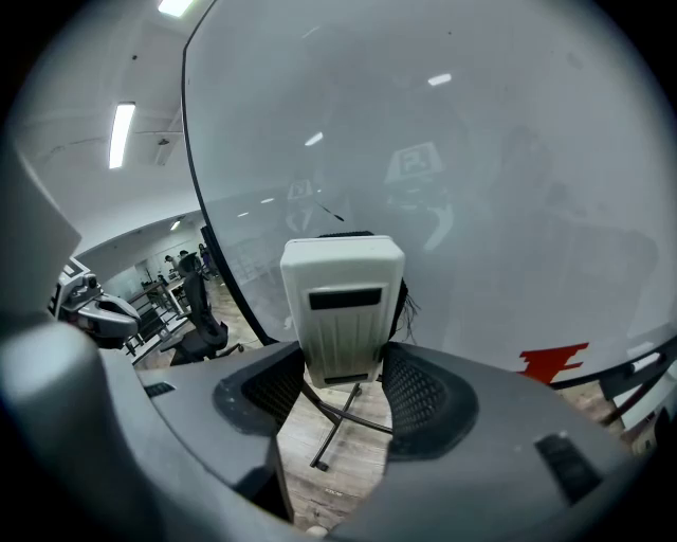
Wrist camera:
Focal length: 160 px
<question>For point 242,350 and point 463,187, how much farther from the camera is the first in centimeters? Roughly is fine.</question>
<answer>~144 cm</answer>
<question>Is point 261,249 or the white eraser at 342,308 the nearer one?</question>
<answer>The white eraser at 342,308</answer>
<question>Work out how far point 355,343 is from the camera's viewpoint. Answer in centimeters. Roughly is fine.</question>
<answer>~8 cm</answer>
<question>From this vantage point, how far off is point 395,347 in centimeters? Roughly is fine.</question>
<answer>~8 cm</answer>
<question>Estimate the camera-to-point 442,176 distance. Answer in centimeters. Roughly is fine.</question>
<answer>~9 cm</answer>
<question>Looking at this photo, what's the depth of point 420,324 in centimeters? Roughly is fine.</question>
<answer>~16 cm</answer>
